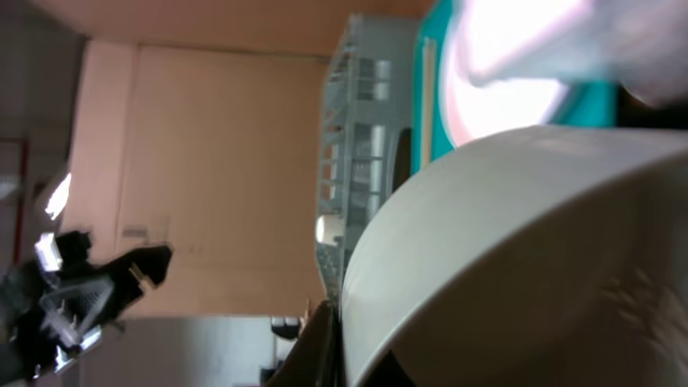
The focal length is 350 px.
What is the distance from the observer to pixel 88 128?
102.8 cm

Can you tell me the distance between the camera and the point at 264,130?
3.563ft

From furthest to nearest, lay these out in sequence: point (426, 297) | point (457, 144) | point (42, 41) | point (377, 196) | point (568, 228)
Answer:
point (42, 41) → point (377, 196) → point (457, 144) → point (568, 228) → point (426, 297)

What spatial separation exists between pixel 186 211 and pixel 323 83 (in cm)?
58.4

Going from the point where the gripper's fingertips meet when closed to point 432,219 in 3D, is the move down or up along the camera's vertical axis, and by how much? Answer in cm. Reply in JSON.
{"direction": "up", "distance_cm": 2.9}

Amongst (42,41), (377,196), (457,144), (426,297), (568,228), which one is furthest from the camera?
(42,41)

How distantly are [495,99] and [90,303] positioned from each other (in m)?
0.476

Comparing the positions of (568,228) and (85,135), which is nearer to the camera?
(568,228)

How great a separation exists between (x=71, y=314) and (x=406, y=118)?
1.600 feet

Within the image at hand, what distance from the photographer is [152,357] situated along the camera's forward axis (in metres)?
2.863

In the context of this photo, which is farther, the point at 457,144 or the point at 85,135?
the point at 85,135

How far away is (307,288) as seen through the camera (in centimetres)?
112.4

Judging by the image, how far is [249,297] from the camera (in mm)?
1099

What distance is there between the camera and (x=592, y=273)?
4.71 inches

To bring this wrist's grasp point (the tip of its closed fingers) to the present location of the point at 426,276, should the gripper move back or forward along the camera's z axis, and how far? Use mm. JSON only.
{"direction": "back", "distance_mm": 37}

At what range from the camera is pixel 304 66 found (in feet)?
3.625

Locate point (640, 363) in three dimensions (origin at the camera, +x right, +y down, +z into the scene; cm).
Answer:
(10.0, 5.7, 11.5)

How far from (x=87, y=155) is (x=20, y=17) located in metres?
2.338

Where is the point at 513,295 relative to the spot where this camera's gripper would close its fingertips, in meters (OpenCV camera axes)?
(0.061, 0.001, 0.027)

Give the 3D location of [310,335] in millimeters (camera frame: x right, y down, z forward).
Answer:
(-6, 30, 72)

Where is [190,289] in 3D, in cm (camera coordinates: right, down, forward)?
(-46.5, 30.3, 107.6)

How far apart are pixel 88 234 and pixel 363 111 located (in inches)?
16.25

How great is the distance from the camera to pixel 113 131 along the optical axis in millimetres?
1035

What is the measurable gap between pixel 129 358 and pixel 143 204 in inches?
98.10

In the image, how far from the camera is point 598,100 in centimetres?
21.3

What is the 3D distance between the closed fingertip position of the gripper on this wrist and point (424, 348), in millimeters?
46
